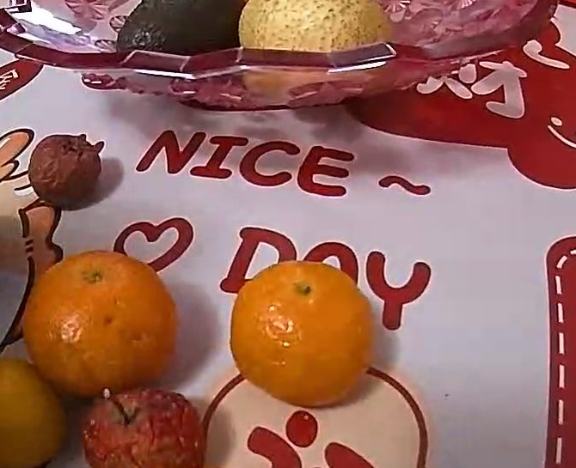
Prompt: Distance from the brown wrinkled fruit seen at 67,168 to the dark avocado seen at 179,17, in centimetres? No need to be exact. Say it as you would aloud.
Response: nine centimetres

Prompt: distance from camera to the rough yellow fruit seen at 311,13, in centimetres? No need to be exact. Say it as you would aloud.
Response: twenty centimetres

Prompt: Tell me the distance from the viewpoint to the brown wrinkled fruit seen at 67,168. Give it in centimetres. No need to be exact. Say it as you would aloud.
Response: twenty centimetres

